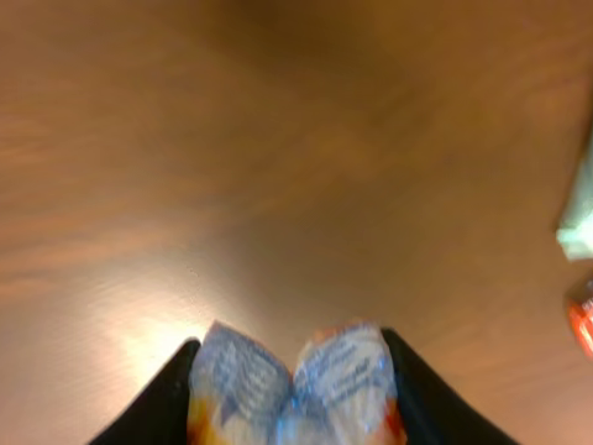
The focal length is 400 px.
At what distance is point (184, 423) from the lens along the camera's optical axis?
0.073 m

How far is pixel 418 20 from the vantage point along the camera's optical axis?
0.984 feet

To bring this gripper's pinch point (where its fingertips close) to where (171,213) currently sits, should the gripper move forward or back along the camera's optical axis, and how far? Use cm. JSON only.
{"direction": "forward", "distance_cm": 18.8}

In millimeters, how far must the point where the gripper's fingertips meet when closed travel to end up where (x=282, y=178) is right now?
213

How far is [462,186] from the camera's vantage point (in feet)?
1.098

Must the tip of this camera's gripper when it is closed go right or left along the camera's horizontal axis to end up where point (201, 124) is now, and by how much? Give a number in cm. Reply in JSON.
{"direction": "left", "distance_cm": 6.2}

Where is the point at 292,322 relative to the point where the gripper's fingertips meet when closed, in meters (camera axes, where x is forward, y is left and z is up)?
(0.226, 0.000, -0.045)

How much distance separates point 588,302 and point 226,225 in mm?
351

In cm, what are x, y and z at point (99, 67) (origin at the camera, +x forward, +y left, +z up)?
(25.5, 12.9, 10.1)

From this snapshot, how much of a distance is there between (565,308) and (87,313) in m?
0.417

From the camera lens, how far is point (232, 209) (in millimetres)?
293

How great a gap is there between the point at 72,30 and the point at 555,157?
386 millimetres

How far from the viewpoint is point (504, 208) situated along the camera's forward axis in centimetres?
34.9

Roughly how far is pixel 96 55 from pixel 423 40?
232 mm

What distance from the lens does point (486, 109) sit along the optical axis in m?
0.327

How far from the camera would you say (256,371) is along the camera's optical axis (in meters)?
0.074

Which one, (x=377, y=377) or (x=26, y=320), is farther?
(x=26, y=320)

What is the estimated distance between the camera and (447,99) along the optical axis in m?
0.318

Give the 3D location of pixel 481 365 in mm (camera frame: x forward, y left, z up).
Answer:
(374, -170, -132)

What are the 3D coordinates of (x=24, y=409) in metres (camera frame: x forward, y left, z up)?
(0.284, 0.200, -0.137)

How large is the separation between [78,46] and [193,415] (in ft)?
0.856

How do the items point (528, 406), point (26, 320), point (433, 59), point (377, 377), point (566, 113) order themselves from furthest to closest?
point (528, 406), point (566, 113), point (433, 59), point (26, 320), point (377, 377)

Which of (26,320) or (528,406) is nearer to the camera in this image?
(26,320)

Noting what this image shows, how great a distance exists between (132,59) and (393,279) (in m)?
0.255

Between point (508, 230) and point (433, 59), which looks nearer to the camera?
point (433, 59)

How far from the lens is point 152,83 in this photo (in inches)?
10.40

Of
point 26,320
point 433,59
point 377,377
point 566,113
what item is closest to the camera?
point 377,377
